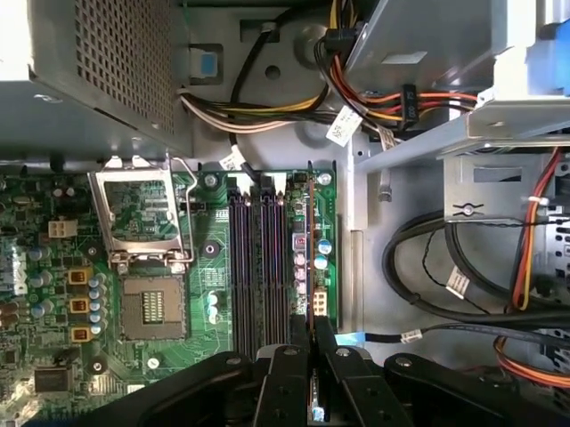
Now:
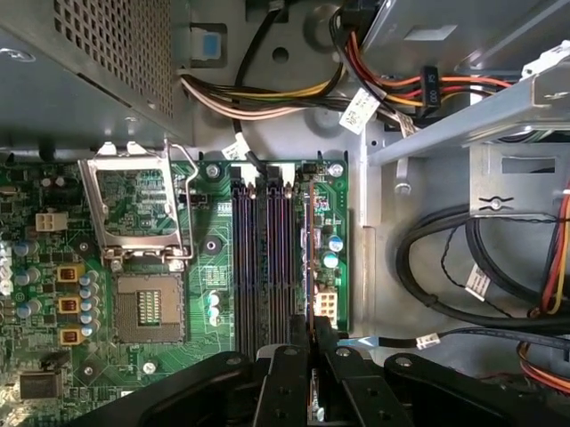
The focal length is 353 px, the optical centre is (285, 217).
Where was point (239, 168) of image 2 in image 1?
[234, 178]
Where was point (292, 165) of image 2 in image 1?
[284, 174]
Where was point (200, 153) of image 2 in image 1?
[199, 164]
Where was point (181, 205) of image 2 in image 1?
[181, 213]
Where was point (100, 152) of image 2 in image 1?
[107, 165]
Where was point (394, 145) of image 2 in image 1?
[376, 157]
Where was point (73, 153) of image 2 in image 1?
[81, 165]
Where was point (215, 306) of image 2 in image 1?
[214, 305]
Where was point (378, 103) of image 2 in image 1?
[361, 118]
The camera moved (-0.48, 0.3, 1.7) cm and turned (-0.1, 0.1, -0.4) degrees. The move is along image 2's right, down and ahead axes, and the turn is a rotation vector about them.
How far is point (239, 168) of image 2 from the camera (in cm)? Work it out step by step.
Same point in image 1: (234, 178)
Lens distortion: small
With the camera's turn undone = (234, 178) rotated by (0.1, -0.1, 0.4) degrees = (234, 177)
Shift in y = 177 - 168 = 9 px, too small to triangulate
Depth ≈ 19.2 cm
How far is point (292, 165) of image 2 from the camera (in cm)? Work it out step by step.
Same point in image 1: (284, 174)
Lens distortion: small
With the camera's turn undone = (284, 174) rotated by (0.1, -0.1, 0.4) degrees = (284, 173)
Shift in x = 284 - 292 = -8 px, too small to triangulate
Depth ≈ 20.1 cm
